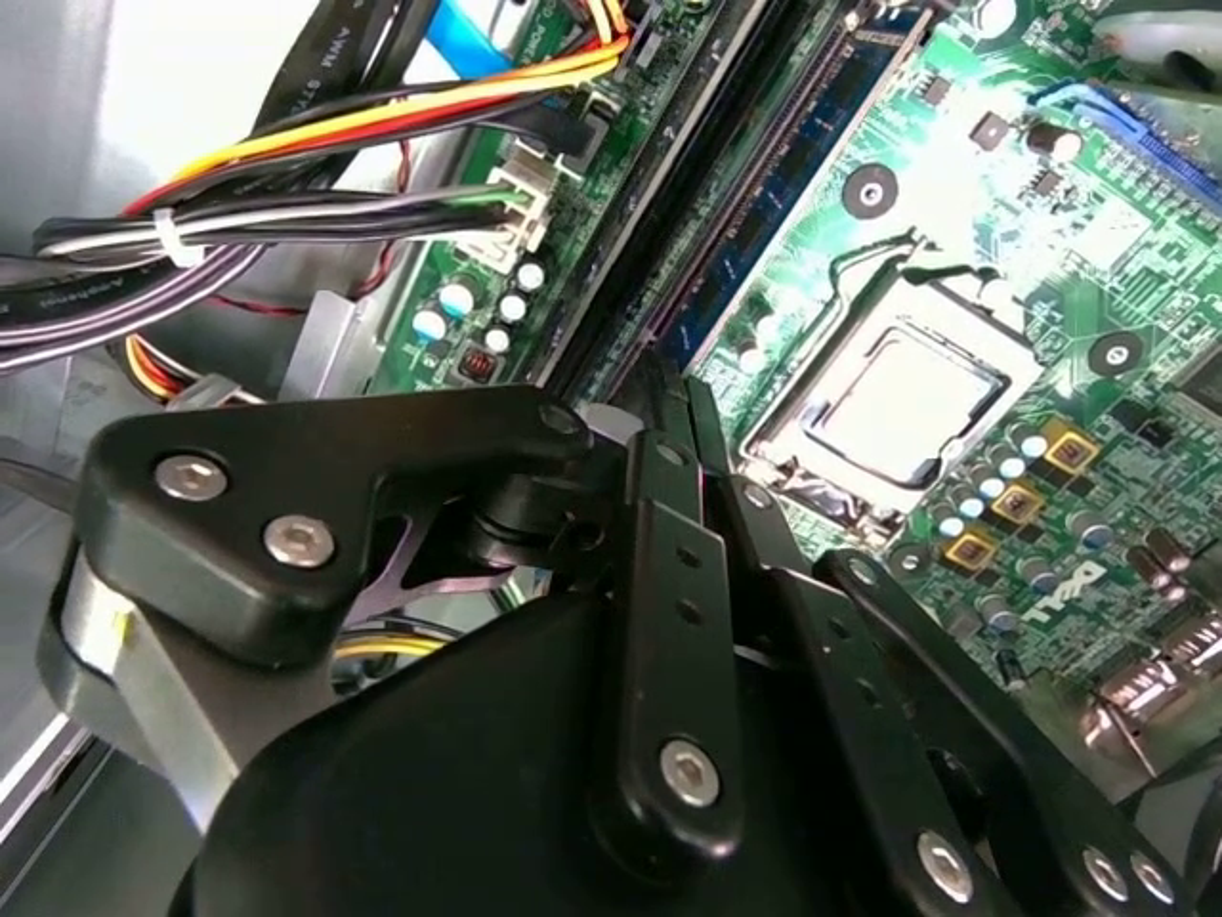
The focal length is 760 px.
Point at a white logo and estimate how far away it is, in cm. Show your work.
Position in the image: (1089, 572)
Opposite edges: (1031, 622), (1098, 565)
Span in the image = sqrt((1098 - 1031)^2 + (622 - 565)^2) = 88 px
Actual span ≈ 2.5 cm
Distance = focal length * actual span / span in the image = 760 * 2.5 / 88 = 21.6 cm
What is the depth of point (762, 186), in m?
0.162
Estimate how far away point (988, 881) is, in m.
0.067
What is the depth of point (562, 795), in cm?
6.4
